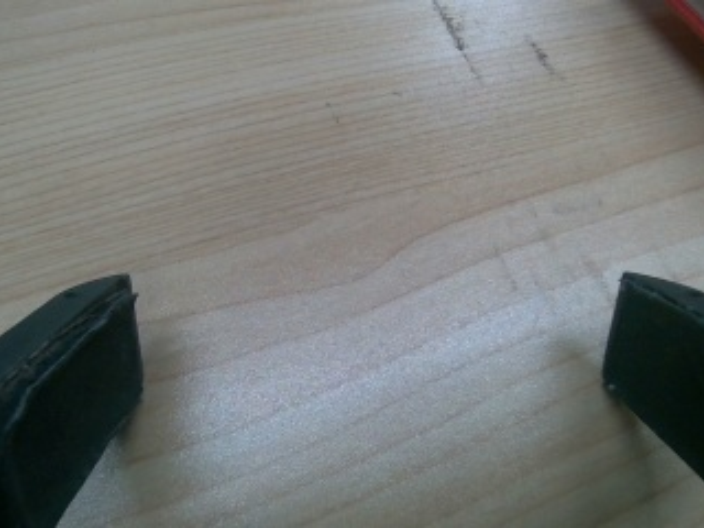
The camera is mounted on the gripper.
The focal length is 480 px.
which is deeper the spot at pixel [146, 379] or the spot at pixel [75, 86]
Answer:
The spot at pixel [75, 86].
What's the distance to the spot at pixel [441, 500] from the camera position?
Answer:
8.8 centimetres.
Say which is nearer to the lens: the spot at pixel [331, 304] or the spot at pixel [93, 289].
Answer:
The spot at pixel [93, 289].
